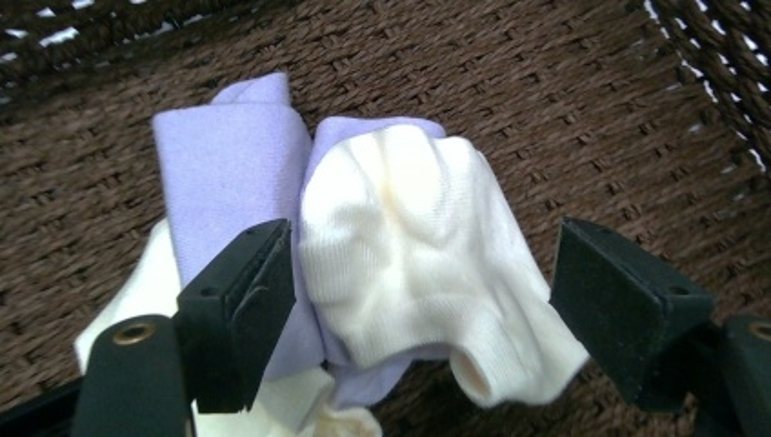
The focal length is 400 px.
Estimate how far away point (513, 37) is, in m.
0.18
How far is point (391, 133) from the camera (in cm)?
13.5
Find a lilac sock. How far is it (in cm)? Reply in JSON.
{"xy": [233, 142], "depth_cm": 11.8}
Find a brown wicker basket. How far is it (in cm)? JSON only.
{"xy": [555, 79], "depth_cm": 17.5}
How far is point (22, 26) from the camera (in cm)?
14.0
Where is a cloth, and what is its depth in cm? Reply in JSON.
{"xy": [424, 277], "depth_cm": 12.6}
